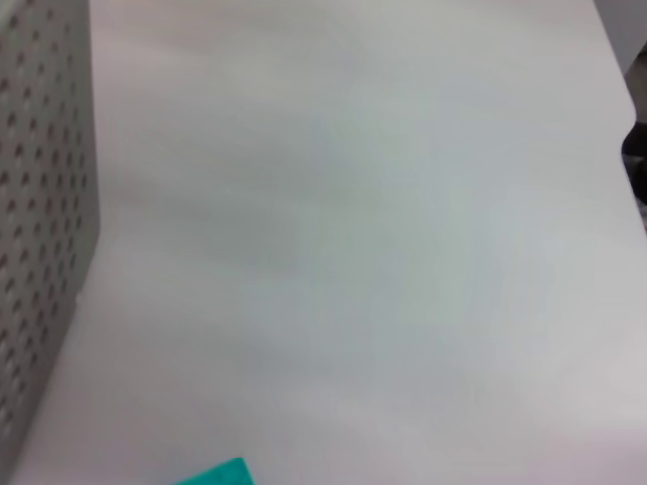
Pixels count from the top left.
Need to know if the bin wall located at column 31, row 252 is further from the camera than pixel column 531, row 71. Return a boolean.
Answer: False
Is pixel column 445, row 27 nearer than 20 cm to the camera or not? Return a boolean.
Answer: False
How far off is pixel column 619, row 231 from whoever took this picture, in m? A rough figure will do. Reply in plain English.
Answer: The z-distance from the camera to pixel column 619, row 231 is 0.35 m.
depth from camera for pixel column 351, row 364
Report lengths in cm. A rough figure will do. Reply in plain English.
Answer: Along the camera's viewing axis, pixel column 351, row 364 is 26 cm out.
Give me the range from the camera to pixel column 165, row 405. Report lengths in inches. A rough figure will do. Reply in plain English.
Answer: Pixel column 165, row 405 appears at a camera distance of 9 in.
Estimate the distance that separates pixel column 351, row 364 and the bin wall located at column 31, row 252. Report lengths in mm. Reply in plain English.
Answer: Pixel column 351, row 364 and the bin wall located at column 31, row 252 are 132 mm apart.
